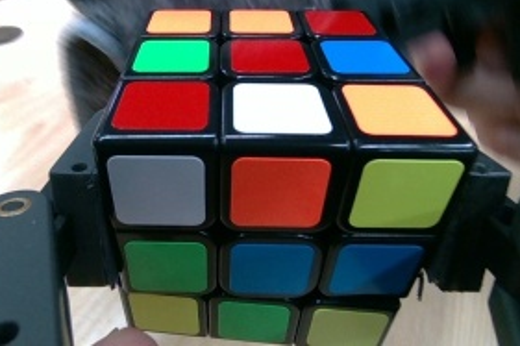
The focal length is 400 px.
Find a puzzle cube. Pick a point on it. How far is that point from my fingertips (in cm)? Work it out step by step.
Where the fingertips would meet: at (252, 131), depth ≈ 11.2 cm
Puzzle cube: at (276, 180), depth ≈ 6.8 cm
Forward = object depth − fingertip depth = 6.8 − 11.2 = -4.4 cm
Right of the fingertips ≈ 0.0 cm
Down from the fingertips ≈ 0.8 cm
Straight-line distance = √(forward² + right² + down²) = √((-4.4)² + 0.0² + 0.8²) = 4.5 cm
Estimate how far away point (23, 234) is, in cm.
6.4
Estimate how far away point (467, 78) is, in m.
0.161
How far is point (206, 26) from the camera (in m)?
0.098
